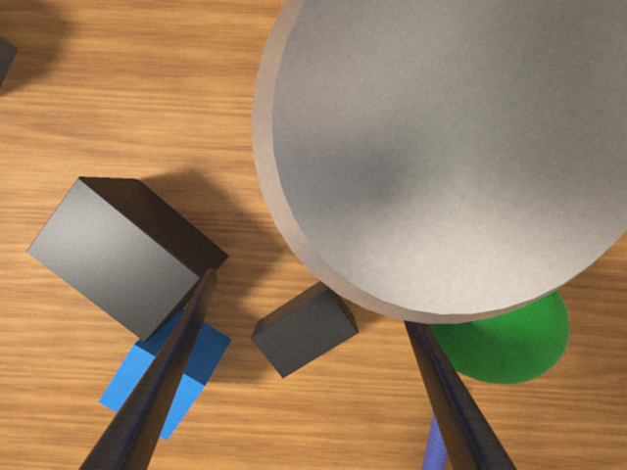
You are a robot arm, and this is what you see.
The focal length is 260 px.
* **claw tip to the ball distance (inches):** 3.6
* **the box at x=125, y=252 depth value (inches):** 5.0
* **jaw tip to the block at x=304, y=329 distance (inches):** 1.7
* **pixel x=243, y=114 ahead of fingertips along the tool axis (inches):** 2.8
